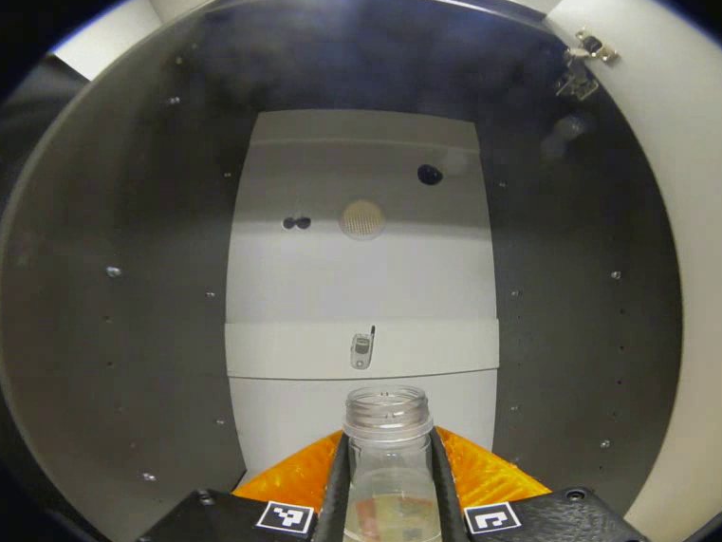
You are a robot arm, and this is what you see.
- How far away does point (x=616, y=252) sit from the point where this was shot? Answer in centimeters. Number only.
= 16.2
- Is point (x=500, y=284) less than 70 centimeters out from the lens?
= Yes.
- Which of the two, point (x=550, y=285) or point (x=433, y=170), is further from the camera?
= point (x=433, y=170)
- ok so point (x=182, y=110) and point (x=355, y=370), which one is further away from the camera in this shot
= point (x=355, y=370)
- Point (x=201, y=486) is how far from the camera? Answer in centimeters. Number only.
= 18.2
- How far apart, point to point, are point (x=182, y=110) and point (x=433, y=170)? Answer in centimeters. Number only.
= 32.9
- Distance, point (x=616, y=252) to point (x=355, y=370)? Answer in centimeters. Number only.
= 30.0
